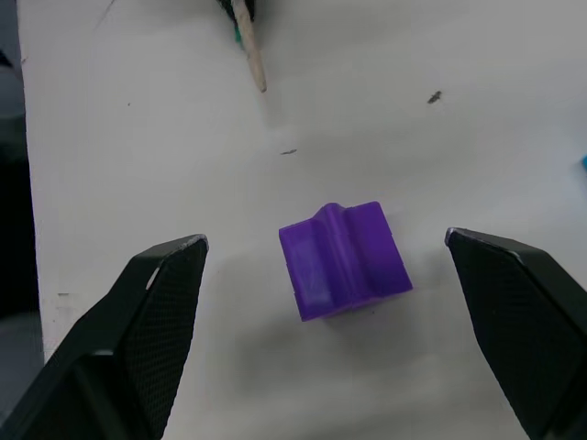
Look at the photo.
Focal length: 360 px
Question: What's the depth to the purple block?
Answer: 9.4 centimeters

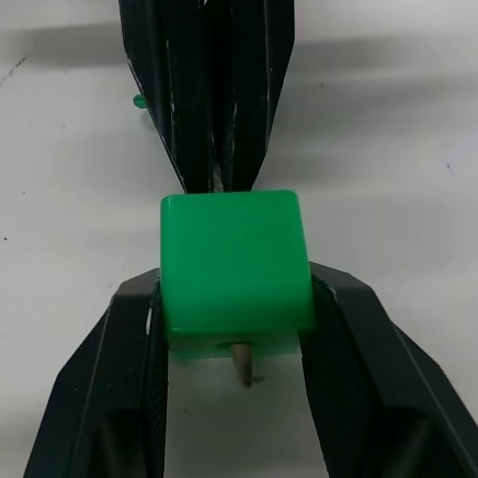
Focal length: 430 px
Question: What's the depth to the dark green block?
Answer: 8.0 centimeters

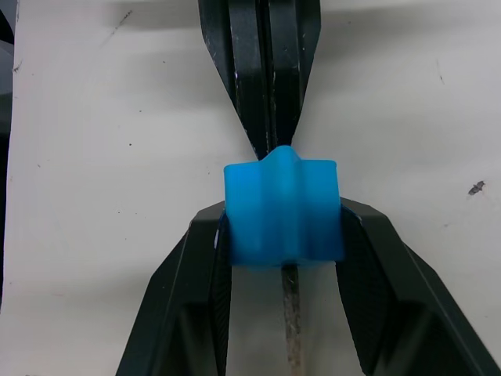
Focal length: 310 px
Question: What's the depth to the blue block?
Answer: 7.5 centimeters

